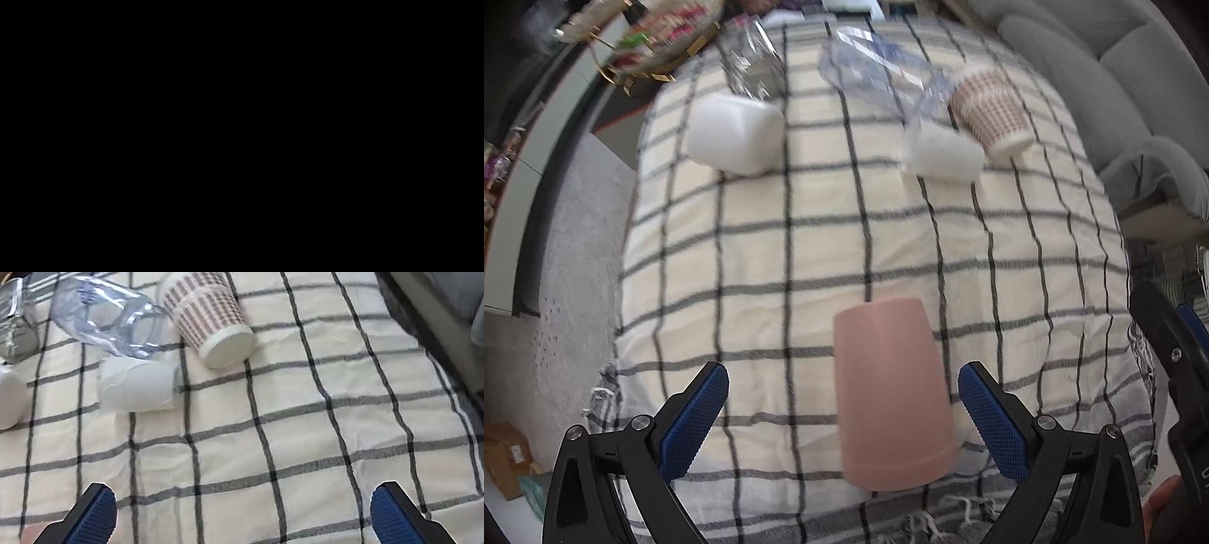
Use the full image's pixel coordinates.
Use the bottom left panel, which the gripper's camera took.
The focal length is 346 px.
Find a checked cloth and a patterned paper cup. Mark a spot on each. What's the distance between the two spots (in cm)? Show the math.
Checked cloth: pixel (294, 455), depth ≈ 26.9 cm
Patterned paper cup: pixel (208, 310), depth ≈ 28.9 cm
Difference in the image plane ≈ 14.0 cm
Depth difference = 28.9 - 26.9 = 2.0 cm
Straight-line distance = sqrt(difference in the image plane^2 + depth difference^2) = sqrt(14.0^2 + 2.0^2) = 14.1 cm
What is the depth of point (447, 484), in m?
0.238
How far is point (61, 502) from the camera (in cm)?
26.2
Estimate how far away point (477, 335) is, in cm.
52.7
